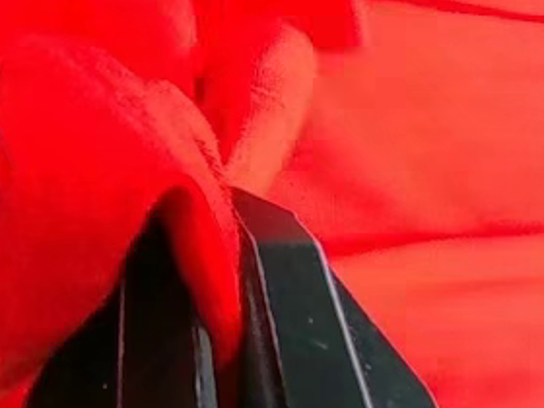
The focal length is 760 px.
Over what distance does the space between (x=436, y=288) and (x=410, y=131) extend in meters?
0.05

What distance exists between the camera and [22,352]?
65mm

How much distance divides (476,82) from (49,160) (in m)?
0.21

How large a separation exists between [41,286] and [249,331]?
0.02m

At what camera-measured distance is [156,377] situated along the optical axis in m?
0.06

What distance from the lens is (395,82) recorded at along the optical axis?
0.769 feet

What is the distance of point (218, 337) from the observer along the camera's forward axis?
2.68 inches

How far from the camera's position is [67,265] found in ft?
0.21

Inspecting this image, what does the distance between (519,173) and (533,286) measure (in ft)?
0.12

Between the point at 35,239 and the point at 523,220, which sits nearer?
the point at 35,239

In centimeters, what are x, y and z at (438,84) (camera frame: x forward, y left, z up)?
(24.2, -5.1, 3.7)

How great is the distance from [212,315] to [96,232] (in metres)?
0.01

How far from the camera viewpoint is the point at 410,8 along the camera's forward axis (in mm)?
260

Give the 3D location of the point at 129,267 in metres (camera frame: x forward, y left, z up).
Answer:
(0.066, 0.013, -0.006)

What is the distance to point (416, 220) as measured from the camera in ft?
0.70

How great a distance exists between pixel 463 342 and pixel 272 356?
0.14 meters

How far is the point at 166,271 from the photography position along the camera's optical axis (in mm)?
67

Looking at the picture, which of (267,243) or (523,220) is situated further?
(523,220)

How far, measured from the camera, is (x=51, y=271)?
64 millimetres

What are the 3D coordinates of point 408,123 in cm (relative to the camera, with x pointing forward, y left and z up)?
(22.7, -3.9, 2.4)
